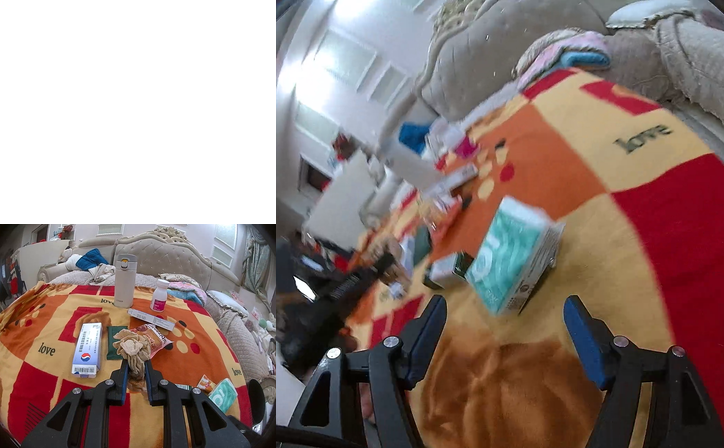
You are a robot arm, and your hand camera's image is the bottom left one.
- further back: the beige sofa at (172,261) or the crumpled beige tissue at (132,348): the beige sofa
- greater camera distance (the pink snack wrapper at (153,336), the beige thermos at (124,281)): the beige thermos
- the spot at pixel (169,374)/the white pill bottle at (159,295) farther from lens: the white pill bottle at (159,295)
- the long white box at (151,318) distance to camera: 263 millimetres
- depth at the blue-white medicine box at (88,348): 188 millimetres
